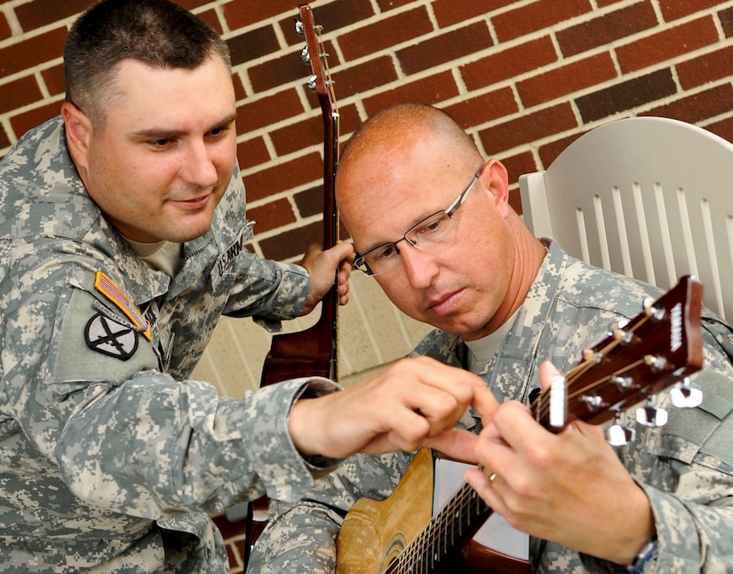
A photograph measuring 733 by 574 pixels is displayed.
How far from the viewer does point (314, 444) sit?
45.4 inches

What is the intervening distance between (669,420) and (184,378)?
4.07 ft

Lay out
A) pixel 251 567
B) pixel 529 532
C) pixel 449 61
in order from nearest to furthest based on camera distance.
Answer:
pixel 529 532
pixel 251 567
pixel 449 61

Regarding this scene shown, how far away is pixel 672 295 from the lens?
0.91 metres

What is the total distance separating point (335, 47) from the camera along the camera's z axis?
104 inches

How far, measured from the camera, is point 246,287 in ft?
7.36

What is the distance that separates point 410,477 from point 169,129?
0.74 metres

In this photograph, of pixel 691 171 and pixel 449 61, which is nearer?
pixel 691 171

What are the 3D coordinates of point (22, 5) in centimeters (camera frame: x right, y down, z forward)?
(-97, -80, 266)

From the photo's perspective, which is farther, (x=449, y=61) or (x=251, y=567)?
(x=449, y=61)

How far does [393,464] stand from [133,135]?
2.70ft

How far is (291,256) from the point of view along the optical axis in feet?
9.24

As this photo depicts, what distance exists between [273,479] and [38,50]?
1.94 m

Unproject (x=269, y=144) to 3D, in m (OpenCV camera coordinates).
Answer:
(-0.28, -0.42, 2.75)

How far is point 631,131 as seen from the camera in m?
1.75

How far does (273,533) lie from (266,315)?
2.14 ft

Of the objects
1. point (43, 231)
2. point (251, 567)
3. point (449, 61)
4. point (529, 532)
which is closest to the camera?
point (529, 532)

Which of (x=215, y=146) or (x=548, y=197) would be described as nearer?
(x=215, y=146)

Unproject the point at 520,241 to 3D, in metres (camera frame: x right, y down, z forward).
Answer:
(0.28, -0.08, 1.70)

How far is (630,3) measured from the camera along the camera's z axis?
8.38 feet

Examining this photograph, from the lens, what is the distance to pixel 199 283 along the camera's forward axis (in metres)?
2.01

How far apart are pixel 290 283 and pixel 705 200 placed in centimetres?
103

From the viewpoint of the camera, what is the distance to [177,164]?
5.35 ft
